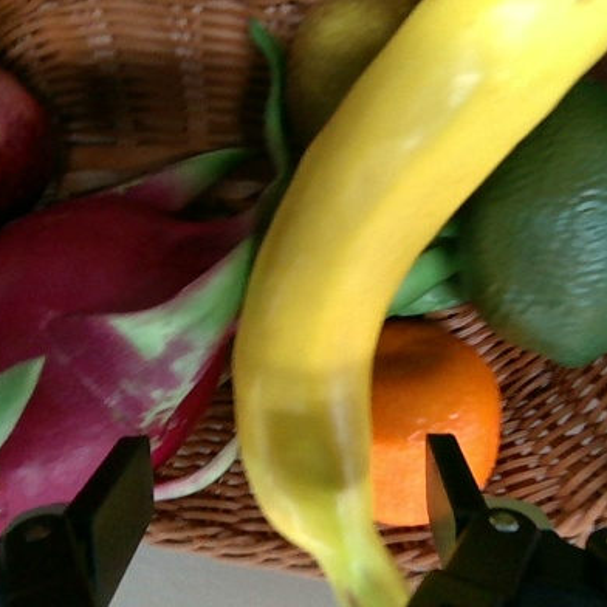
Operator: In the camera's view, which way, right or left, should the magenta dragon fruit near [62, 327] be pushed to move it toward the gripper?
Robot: right
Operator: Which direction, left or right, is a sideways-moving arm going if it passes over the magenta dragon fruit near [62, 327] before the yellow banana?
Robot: right
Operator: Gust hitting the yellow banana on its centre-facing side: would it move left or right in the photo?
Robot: right
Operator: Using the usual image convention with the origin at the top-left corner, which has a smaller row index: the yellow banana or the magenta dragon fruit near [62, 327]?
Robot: the yellow banana
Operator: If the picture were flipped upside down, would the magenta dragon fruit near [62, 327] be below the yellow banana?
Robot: no
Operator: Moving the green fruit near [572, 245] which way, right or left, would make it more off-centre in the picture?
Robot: right
